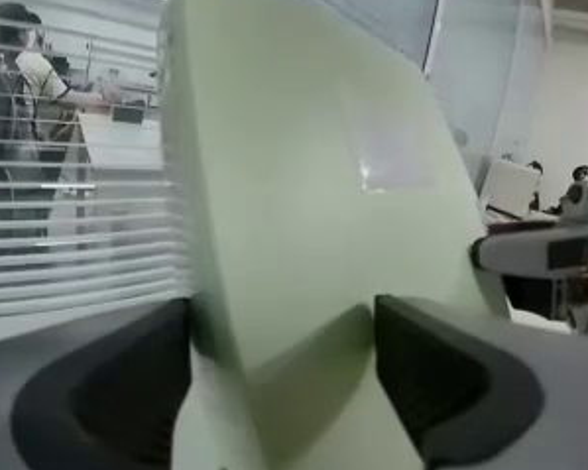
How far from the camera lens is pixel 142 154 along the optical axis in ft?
1.051

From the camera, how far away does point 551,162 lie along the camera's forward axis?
2.838 metres

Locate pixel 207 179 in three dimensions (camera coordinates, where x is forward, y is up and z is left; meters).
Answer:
(0.079, 0.015, 0.024)

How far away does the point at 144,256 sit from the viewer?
0.387 meters

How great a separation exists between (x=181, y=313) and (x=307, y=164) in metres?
0.063

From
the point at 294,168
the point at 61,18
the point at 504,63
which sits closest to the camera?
the point at 294,168

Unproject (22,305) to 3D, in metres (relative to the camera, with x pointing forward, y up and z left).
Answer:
(0.290, -0.105, 0.321)

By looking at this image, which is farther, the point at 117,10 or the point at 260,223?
the point at 117,10

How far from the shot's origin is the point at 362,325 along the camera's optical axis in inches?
4.13

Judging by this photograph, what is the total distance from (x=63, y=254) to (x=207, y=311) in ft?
1.114

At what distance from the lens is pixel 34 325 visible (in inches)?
11.22

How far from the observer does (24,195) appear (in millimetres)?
253

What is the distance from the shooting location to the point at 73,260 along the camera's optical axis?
0.323 meters

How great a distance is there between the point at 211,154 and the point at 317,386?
0.250ft

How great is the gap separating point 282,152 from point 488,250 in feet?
0.559

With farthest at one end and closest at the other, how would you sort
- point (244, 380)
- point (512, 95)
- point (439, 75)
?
point (512, 95)
point (439, 75)
point (244, 380)

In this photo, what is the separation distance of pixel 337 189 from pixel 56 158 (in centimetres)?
31.7

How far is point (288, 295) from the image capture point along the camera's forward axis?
3.49 inches

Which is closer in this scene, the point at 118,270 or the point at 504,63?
the point at 118,270

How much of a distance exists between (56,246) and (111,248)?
0.068 m

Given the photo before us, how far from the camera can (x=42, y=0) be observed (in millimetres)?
165

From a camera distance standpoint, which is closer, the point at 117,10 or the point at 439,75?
the point at 117,10

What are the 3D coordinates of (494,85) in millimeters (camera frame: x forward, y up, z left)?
(1096, 632, -937)
